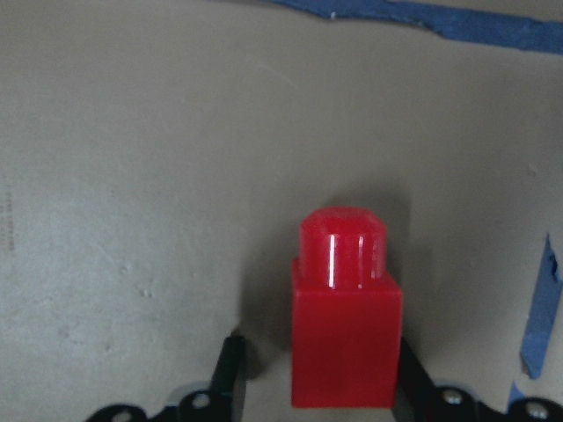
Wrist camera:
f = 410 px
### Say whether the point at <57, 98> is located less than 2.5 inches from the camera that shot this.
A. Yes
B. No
B

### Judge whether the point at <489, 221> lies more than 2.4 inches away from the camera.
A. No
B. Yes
B

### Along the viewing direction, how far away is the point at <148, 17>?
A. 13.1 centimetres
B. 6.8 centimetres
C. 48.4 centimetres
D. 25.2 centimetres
A

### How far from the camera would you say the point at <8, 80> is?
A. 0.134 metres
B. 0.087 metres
A

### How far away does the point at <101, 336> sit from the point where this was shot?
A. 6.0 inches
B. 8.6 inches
A

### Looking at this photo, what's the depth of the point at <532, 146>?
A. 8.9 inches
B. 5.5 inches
B

